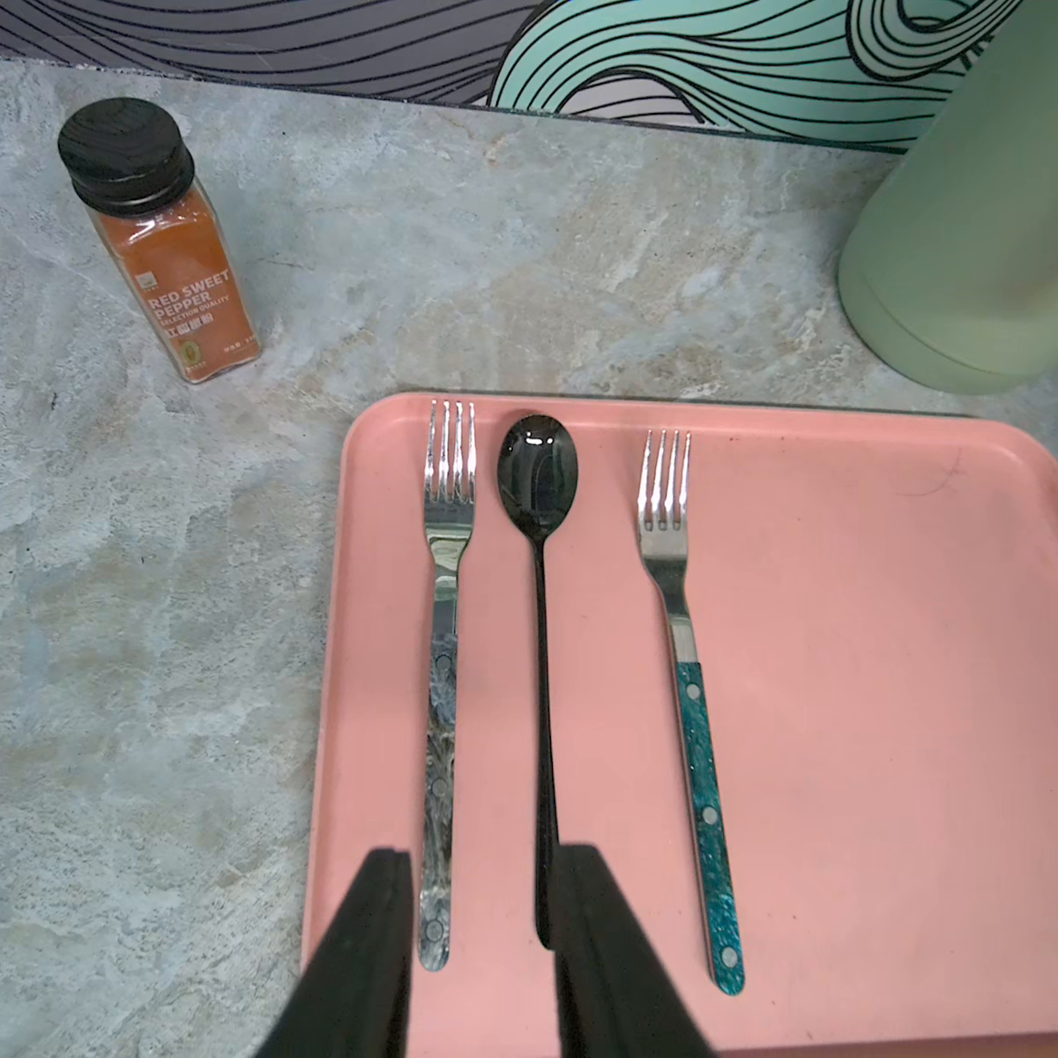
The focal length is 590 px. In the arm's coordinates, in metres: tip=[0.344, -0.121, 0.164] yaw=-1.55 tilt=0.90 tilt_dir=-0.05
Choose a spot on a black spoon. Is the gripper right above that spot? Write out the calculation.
Black spoon: at (539, 478)
Going straight down, the gripper lands at: (450, 841)
Gap right in the picture ≈ 0.038 m
Gap up in the picture ≈ 0.144 m
Picture right, in the arm's axes = (cos(yaw), sin(yaw)) = (cos(-1.55), sin(-1.55)) = (0.021, -1.000)
Picture up, in the arm's axes = (-sin(yaw), cos(yaw)) = (1.000, 0.021)
Move = gap right * picture right + gap up * picture up = 0.038 * (0.021, -1.000) + 0.144 * (1.000, 0.021) = (0.145, -0.035) m
Target = tip + move = (0.344, -0.121) + (0.145, -0.035) = (0.489, -0.156) m
Distance to move = sqrt(0.145^2 + (-0.035)^2) = 0.149 m
Lined up (within 0.02 m)? 0.149 >= 0.02, so no
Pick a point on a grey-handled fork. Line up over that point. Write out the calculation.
Grey-handled fork: at (446, 566)
Going straight down, the gripper lands at: (450, 841)
Gap right in the picture ≈ -0.004 m
Gap up in the picture ≈ 0.106 m
Picture right, in the arm's axes = (cos(yaw), sin(yaw)) = (cos(-1.55), sin(-1.55)) = (0.021, -1.000)
Picture up, in the arm's axes = (-sin(yaw), cos(yaw)) = (1.000, 0.021)
Move = gap right * picture right + gap up * picture up = -0.004 * (0.021, -1.000) + 0.106 * (1.000, 0.021) = (0.106, 0.006) m
Target = tip + move = (0.344, -0.121) + (0.106, 0.006) = (0.450, -0.115) m
Distance to move = sqrt(0.106^2 + 0.006^2) = 0.106 m
Lined up already (within 0.02 m)? 0.106 >= 0.02, so no
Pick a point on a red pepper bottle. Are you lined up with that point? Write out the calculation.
Red pepper bottle: at (160, 249)
Going straight down, the gripper lands at: (450, 841)
Gap right in the picture ≈ -0.122 m
Gap up in the picture ≈ 0.200 m
Picture right, in the arm's axes = (cos(yaw), sin(yaw)) = (cos(-1.55), sin(-1.55)) = (0.021, -1.000)
Picture up, in the arm's axes = (-sin(yaw), cos(yaw)) = (1.000, 0.021)
Move = gap right * picture right + gap up * picture up = -0.122 * (0.021, -1.000) + 0.200 * (1.000, 0.021) = (0.197, 0.126) m
Target = tip + move = (0.344, -0.121) + (0.197, 0.126) = (0.541, 0.005) m
Distance to move = sqrt(0.197^2 + 0.126^2) = 0.234 m
Lined up (within 0.02 m)? 0.234 >= 0.02, so no
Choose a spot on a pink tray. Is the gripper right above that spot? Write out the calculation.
Pink tray: at (882, 698)
Going straight down, the gripper lands at: (450, 841)
Gap right in the picture ≈ 0.197 m
Gap up in the picture ≈ 0.054 m
Picture right, in the arm's axes = (cos(yaw), sin(yaw)) = (cos(-1.55), sin(-1.55)) = (0.021, -1.000)
Picture up, in the arm's axes = (-sin(yaw), cos(yaw)) = (1.000, 0.021)
Move = gap right * picture right + gap up * picture up = 0.197 * (0.021, -1.000) + 0.054 * (1.000, 0.021) = (0.058, -0.196) m
Target = tip + move = (0.344, -0.121) + (0.058, -0.196) = (0.402, -0.317) m
Distance to move = sqrt(0.058^2 + (-0.196)^2) = 0.204 m
Lined up (within 0.02 m)? 0.204 >= 0.02, so no
